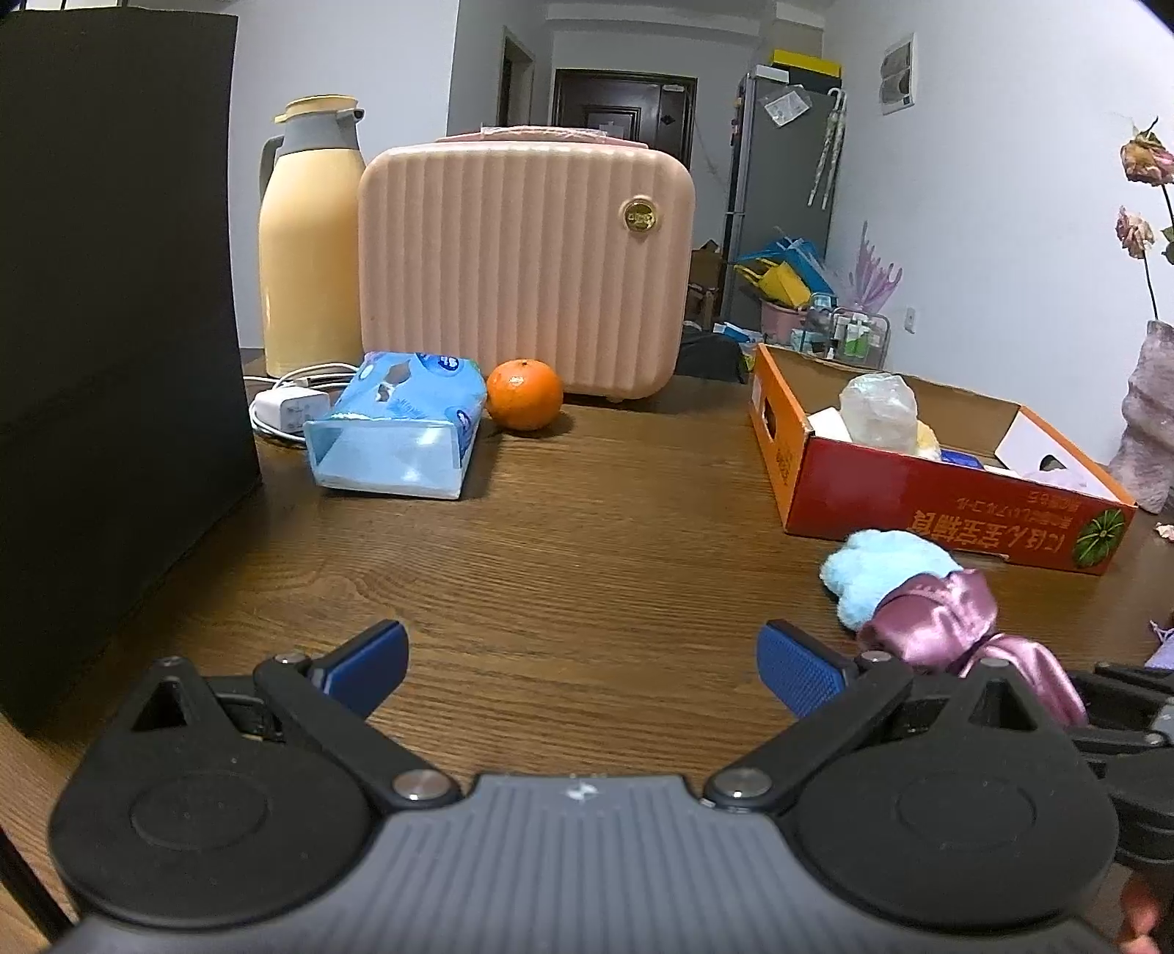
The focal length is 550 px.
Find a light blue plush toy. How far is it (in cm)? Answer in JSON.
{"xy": [874, 561], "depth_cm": 26.4}
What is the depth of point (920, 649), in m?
0.186
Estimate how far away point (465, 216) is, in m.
0.423
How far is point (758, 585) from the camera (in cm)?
29.4
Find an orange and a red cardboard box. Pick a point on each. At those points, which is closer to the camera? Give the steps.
Orange: at (523, 398), depth ≈ 42.0 cm
Red cardboard box: at (833, 488), depth ≈ 31.6 cm
Depths: 31.6 < 42.0
Answer: red cardboard box
